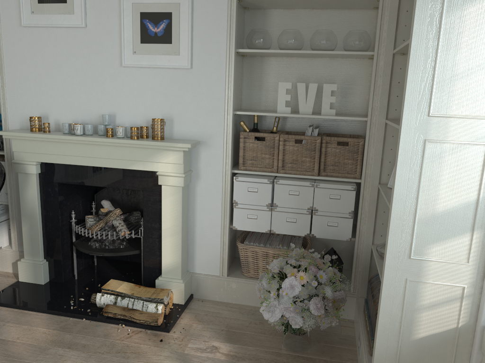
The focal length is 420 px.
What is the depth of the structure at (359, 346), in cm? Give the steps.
Opposite edges: (359, 332), (359, 358)
Physical span ≈ 15.0 cm
Span in the image = 358 - 332 = 26 px
Depth = focal length × physical span / span in the image = 420 × 15.0 / 26 = 242.3 cm
